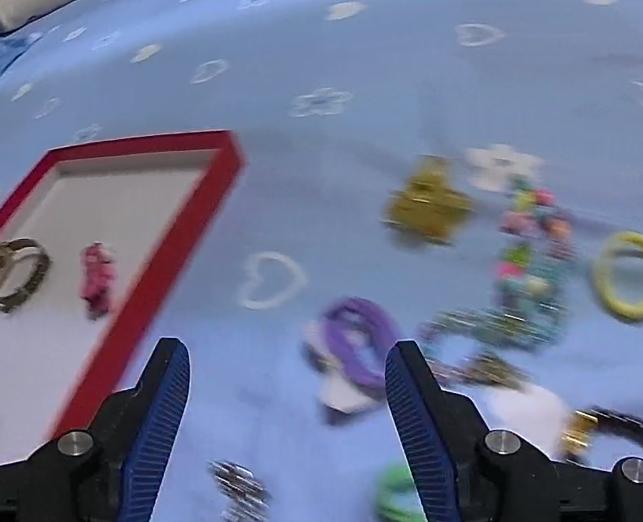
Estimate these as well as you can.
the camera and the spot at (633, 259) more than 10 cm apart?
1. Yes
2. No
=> 1. Yes
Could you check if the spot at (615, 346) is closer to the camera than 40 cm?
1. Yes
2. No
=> 1. Yes
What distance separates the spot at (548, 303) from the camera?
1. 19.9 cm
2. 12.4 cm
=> 1. 19.9 cm
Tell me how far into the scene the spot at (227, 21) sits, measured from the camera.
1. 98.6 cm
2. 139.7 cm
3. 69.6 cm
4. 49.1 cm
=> 4. 49.1 cm
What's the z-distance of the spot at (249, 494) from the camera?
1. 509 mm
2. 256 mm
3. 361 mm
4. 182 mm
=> 4. 182 mm
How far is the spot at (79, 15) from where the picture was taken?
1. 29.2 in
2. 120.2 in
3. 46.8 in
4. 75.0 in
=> 1. 29.2 in
